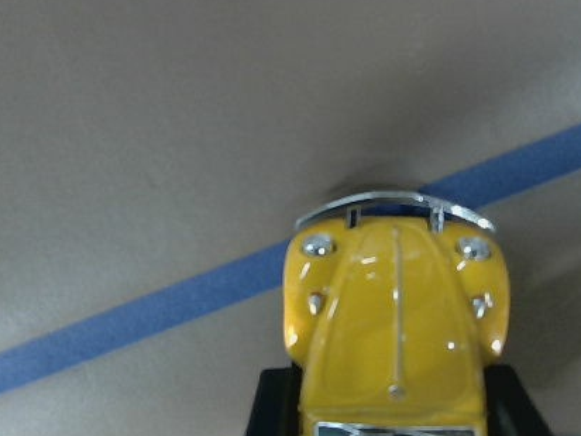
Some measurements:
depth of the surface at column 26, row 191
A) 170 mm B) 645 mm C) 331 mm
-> A
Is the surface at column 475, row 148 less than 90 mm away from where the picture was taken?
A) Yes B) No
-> B
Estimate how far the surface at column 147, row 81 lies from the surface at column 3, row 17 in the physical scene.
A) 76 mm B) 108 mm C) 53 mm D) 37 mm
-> D
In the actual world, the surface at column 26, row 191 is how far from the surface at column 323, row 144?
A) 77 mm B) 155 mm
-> A
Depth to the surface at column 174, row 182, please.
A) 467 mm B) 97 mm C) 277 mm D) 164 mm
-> D
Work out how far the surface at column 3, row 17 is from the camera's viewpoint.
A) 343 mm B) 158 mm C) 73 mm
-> B
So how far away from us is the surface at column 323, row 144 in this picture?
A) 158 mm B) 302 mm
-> A
